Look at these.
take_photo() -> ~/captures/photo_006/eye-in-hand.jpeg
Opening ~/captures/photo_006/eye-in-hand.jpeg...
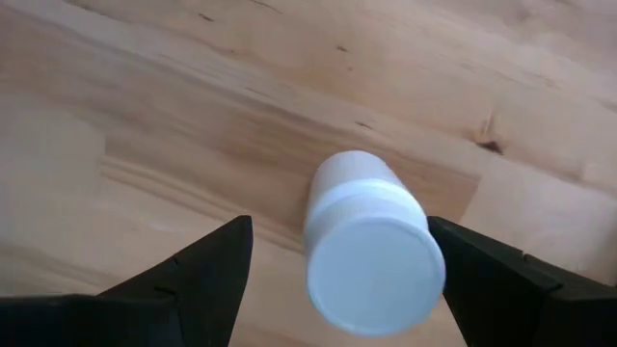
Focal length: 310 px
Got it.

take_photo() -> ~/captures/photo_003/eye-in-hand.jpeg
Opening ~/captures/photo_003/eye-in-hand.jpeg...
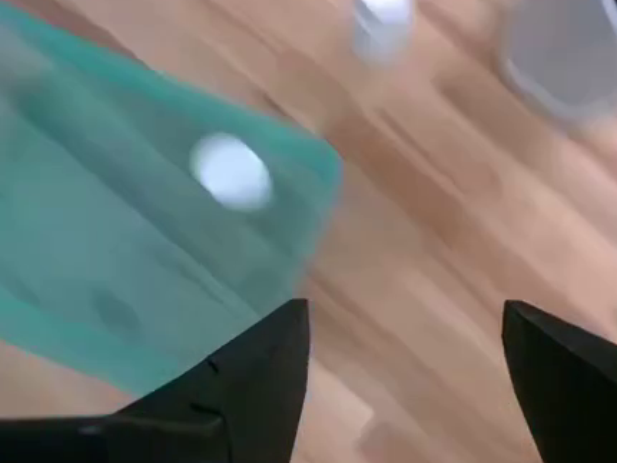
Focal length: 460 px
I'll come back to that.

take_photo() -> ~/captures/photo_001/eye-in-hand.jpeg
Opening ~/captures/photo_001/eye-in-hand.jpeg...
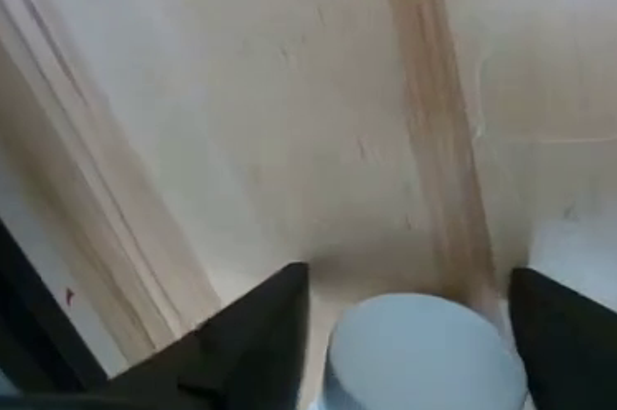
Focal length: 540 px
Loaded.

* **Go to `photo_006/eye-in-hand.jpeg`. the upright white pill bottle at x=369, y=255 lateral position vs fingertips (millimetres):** right 2
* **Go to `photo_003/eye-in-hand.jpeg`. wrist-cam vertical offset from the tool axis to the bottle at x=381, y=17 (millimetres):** up 85
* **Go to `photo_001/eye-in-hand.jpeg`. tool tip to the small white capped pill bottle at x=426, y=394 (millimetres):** 26
